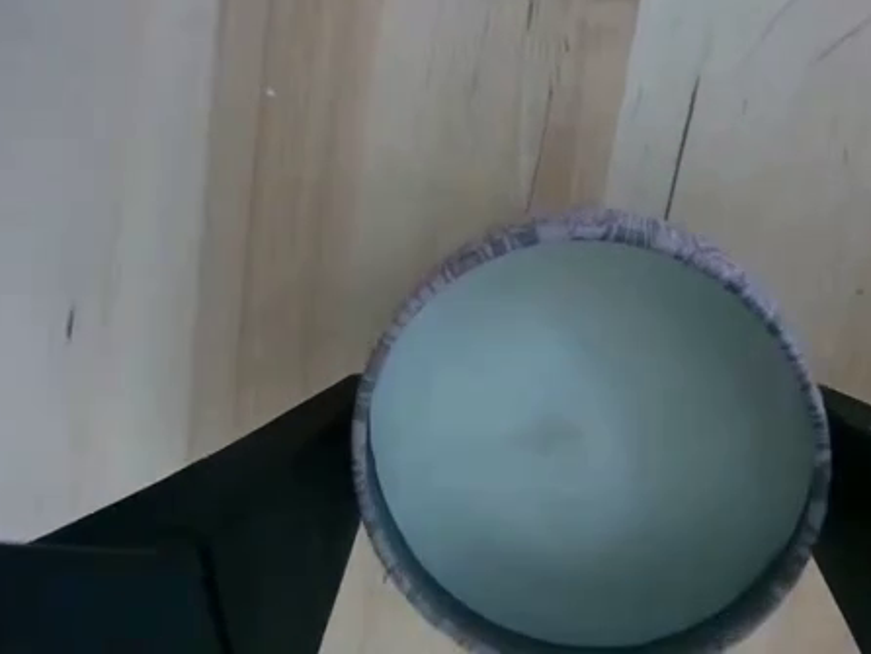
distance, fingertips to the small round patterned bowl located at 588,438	0.7 in.
